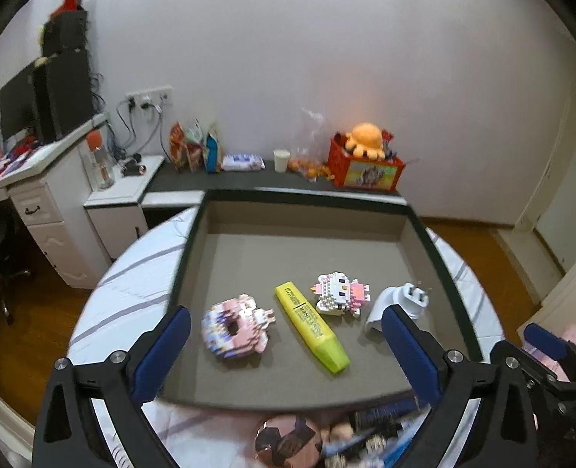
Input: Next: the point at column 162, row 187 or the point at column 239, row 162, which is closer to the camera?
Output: The point at column 162, row 187.
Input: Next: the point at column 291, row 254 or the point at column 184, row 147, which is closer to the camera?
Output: The point at column 291, row 254.
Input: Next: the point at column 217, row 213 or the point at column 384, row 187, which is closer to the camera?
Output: The point at column 217, row 213.
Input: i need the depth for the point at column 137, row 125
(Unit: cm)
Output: 88.4 centimeters.
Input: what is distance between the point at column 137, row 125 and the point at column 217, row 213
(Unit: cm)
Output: 101.0 centimeters.
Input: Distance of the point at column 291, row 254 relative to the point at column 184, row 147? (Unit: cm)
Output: 89.4 centimeters.
